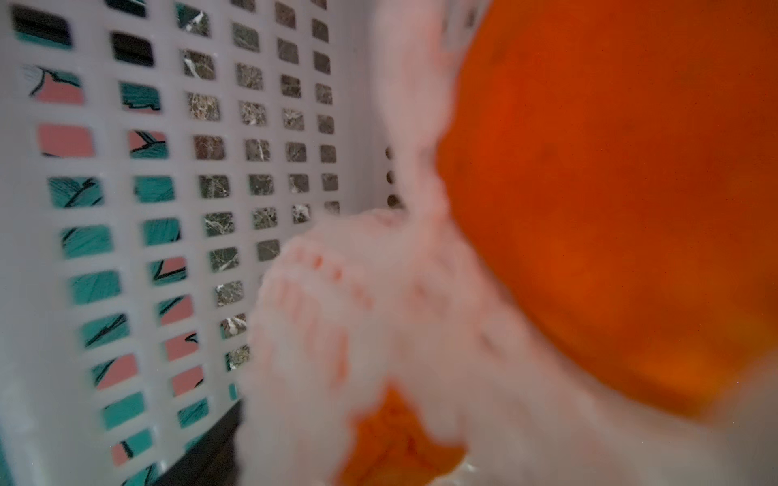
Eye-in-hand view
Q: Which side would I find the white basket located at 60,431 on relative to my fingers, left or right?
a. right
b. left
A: b
